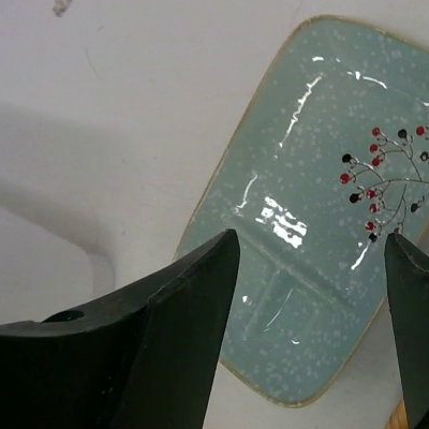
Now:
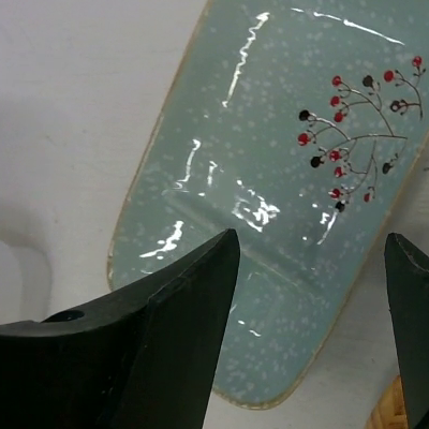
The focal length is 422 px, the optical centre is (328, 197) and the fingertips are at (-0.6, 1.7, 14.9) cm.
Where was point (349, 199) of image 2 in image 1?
[381, 231]
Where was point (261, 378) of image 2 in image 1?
[295, 380]
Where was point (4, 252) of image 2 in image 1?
[81, 258]
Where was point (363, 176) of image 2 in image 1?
[393, 213]
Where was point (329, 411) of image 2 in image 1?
[353, 415]
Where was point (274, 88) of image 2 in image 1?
[322, 134]
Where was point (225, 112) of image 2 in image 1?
[280, 151]
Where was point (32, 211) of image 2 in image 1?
[103, 224]
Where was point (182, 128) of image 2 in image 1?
[243, 162]
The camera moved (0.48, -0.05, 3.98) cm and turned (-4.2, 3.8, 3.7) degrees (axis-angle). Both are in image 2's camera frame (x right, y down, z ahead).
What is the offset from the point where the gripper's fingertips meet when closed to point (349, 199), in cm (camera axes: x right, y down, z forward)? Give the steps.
Same point in image 1: (381, 231)
Lens distortion: small
Corrected for the turn = (381, 231) rotated by (4.2, -3.8, -3.7) degrees = (354, 197)
Parallax in x = 354 - 349 = 5 px, too small to triangulate
Depth by eye: about 21.0 cm
Right of the camera = (x - centre x) * depth / focal length = (349 - 328) * 21.0 / 422 = 1.0 cm
Down from the camera = (y - centre y) * depth / focal length = (199 - 197) * 21.0 / 422 = 0.1 cm
Offset = (right, down, depth) - fingertips = (1.0, 0.1, 21.0) - (-0.6, 1.7, 14.9) = (1.6, -1.6, 6.1) cm
Between the fingers? no
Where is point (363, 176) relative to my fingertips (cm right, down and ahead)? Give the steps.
Same point in image 1: (393, 213)
Lens distortion: small
Corrected for the turn = (393, 213) rotated by (4.2, -3.8, -3.7) degrees = (365, 179)
Parallax in y = 179 - 176 = 3 px, too small to triangulate
Depth by eye: about 20.8 cm
Right of the camera = (x - centre x) * depth / focal length = (363 - 328) * 20.8 / 422 = 1.7 cm
Down from the camera = (y - centre y) * depth / focal length = (176 - 197) * 20.8 / 422 = -1.0 cm
Offset = (right, down, depth) - fingertips = (1.7, -1.0, 20.8) - (-0.6, 1.7, 14.9) = (2.3, -2.7, 5.9) cm
Between the fingers? no
